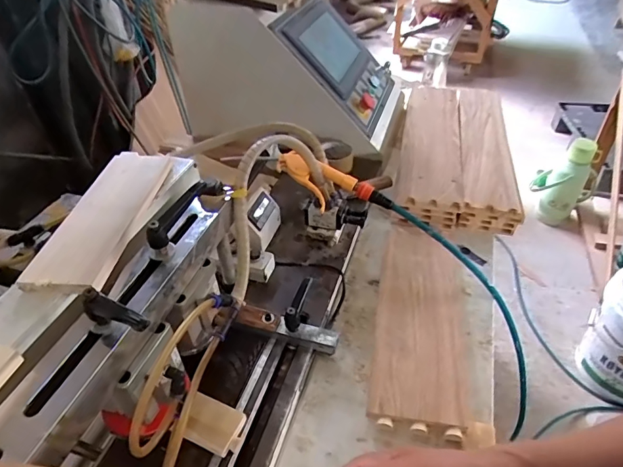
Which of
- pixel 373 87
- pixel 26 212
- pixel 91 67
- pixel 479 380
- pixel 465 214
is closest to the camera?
pixel 479 380

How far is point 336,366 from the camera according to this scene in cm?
61.5

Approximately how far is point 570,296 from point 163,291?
6.599 feet

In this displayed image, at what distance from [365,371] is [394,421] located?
0.096 meters

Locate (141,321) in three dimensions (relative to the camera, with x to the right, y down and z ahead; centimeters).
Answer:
(-13.9, 7.2, 35.2)

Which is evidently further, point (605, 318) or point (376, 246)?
point (605, 318)

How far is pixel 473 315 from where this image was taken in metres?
0.684

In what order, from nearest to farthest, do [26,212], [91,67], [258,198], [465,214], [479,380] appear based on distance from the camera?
[479,380]
[258,198]
[465,214]
[91,67]
[26,212]

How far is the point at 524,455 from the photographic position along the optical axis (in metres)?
0.273

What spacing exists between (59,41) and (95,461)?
126.3cm

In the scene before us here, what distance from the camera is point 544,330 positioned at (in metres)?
1.773

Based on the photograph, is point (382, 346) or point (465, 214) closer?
point (382, 346)

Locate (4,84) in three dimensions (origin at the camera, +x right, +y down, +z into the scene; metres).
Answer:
(-1.118, -0.543, 1.565)

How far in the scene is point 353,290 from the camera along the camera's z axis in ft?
2.392

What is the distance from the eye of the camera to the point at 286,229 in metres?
0.799

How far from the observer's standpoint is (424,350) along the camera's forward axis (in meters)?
0.606

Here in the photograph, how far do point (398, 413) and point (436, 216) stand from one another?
0.427m

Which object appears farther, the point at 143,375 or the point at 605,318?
the point at 605,318

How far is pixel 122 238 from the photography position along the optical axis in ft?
1.581

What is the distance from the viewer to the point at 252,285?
2.281 feet

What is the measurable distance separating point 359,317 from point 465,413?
0.676 ft

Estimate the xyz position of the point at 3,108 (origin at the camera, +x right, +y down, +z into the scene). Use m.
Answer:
(-1.134, -0.459, 1.581)

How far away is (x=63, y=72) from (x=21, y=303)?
3.882 feet
